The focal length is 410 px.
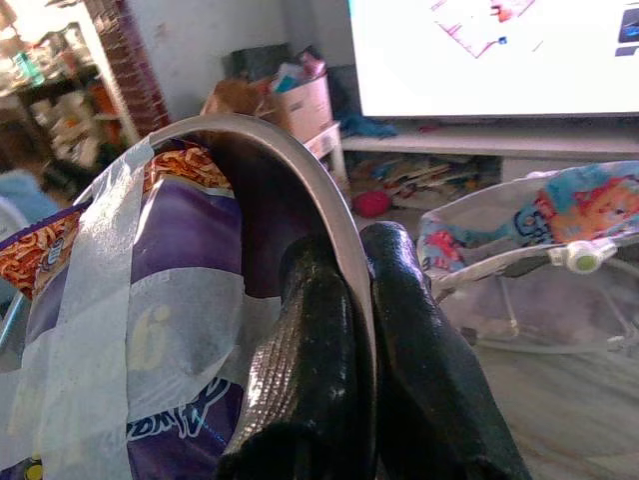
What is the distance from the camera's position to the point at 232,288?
0.11 metres

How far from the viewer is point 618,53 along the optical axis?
1.15 m

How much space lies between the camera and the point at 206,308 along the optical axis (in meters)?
0.10

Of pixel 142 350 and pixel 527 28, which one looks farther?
pixel 527 28

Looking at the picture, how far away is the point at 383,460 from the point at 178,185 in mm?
89

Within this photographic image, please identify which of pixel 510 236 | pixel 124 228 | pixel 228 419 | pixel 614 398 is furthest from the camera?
pixel 510 236

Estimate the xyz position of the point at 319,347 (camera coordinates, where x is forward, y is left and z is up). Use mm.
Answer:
(59, 0, -16)

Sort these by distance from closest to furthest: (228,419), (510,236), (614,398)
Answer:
1. (228,419)
2. (614,398)
3. (510,236)

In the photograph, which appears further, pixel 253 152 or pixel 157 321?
pixel 253 152

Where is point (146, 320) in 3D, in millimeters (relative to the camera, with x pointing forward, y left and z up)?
(97, 42, -20)

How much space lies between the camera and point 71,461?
0.09 meters

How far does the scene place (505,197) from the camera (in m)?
1.14

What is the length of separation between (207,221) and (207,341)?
3.5 cm

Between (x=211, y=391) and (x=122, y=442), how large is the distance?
0.069ft

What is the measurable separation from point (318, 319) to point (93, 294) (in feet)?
0.26

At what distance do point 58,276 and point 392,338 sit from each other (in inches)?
4.66

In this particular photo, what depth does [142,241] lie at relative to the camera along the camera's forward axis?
10.8cm

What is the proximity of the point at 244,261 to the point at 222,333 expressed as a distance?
3.2 centimetres

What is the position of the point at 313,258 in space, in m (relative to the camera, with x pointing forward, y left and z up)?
(0.083, 0.001, -0.005)

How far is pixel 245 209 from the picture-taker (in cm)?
13.0

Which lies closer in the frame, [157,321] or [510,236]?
[157,321]

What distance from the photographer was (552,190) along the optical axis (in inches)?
41.10

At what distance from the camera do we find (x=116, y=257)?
4.43 inches
